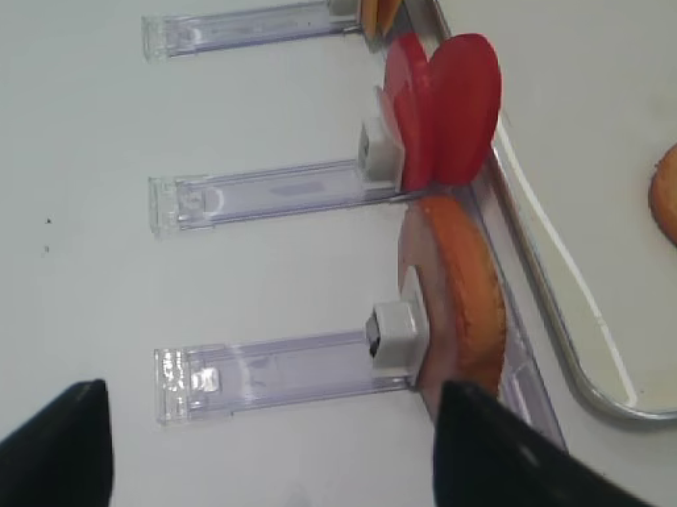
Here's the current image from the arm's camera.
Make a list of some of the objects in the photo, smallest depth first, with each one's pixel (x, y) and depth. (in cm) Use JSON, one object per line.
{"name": "white plastic block", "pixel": [398, 333], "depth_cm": 28.8}
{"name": "clear plastic rail", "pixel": [200, 382], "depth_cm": 32.6}
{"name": "red round disc", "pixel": [465, 70], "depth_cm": 32.7}
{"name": "red round disc", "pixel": [407, 78], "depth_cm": 33.5}
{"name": "white plastic block", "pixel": [381, 157], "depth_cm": 35.8}
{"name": "clear plastic rail", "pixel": [192, 202], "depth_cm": 38.7}
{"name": "clear plastic rail", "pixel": [165, 37], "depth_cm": 46.2}

